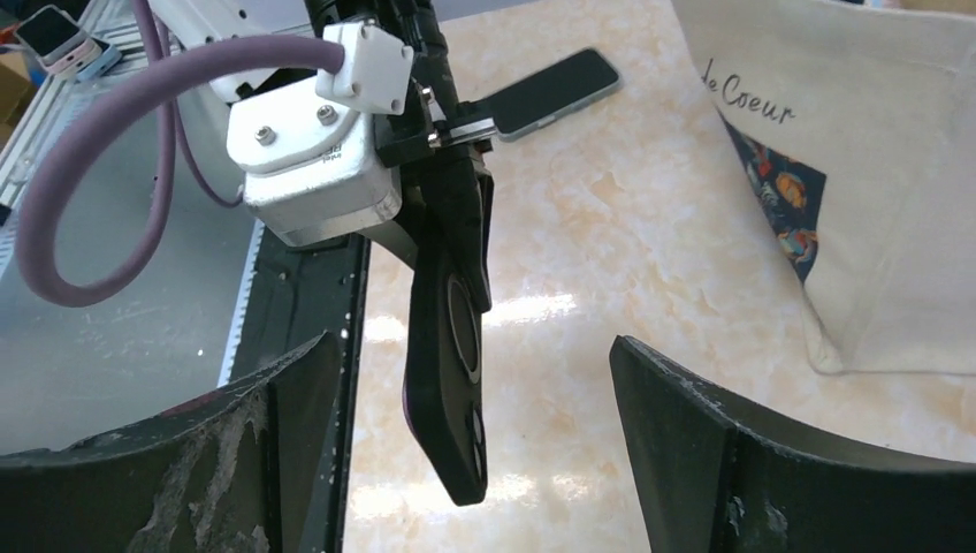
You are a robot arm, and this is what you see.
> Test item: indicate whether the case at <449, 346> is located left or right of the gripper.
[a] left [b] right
a
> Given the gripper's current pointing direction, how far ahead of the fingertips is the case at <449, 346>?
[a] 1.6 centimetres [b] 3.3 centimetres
b
